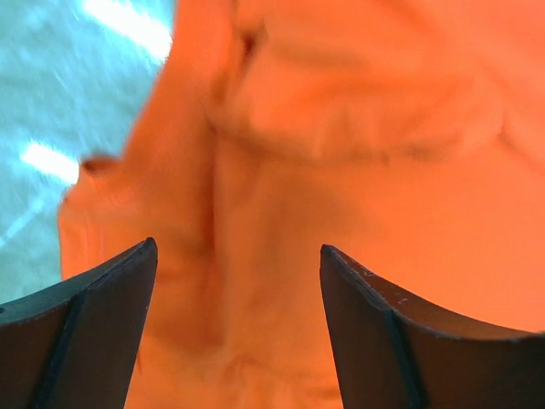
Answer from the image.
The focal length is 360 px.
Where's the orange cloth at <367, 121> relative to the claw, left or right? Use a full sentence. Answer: In this image, the orange cloth at <367, 121> sits on the gripper's right.
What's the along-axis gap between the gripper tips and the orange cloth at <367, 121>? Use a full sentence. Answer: The axial distance from the jaws to the orange cloth at <367, 121> is 8.6 centimetres.
